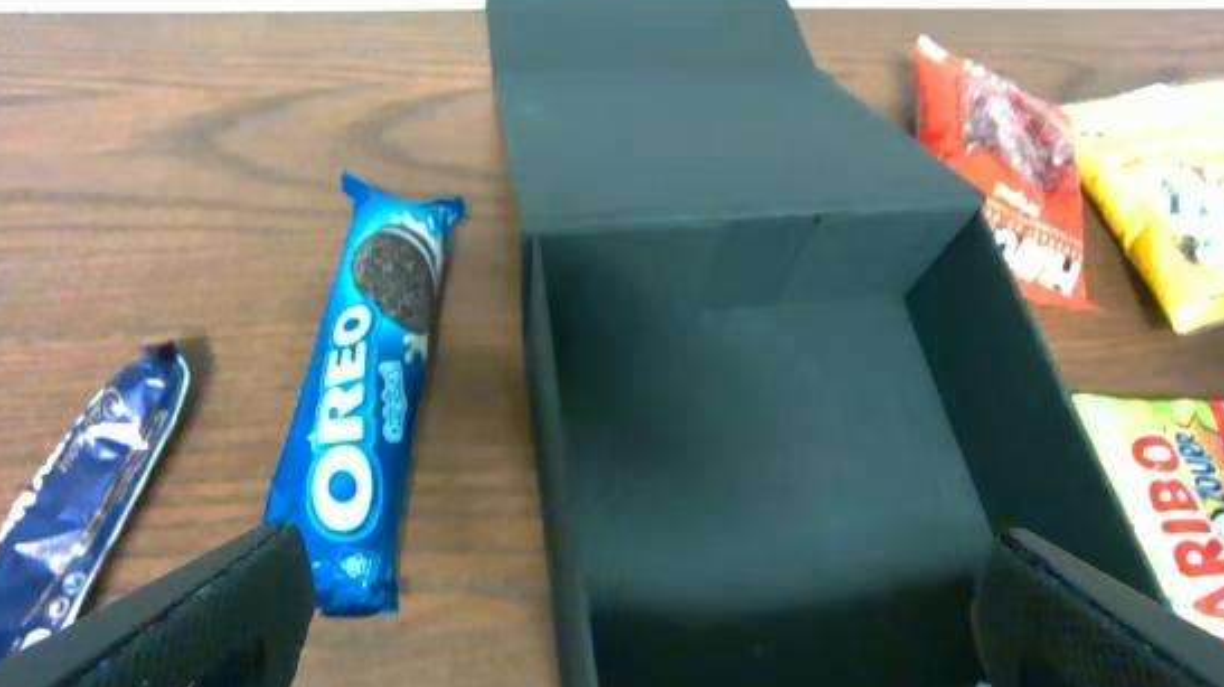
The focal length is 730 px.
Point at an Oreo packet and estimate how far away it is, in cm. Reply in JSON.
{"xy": [343, 475], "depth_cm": 26.2}
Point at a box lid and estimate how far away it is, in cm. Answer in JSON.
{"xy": [681, 121], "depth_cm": 36.5}
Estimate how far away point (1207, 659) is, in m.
0.06
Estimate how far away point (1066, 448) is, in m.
0.28
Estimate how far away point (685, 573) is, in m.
0.29
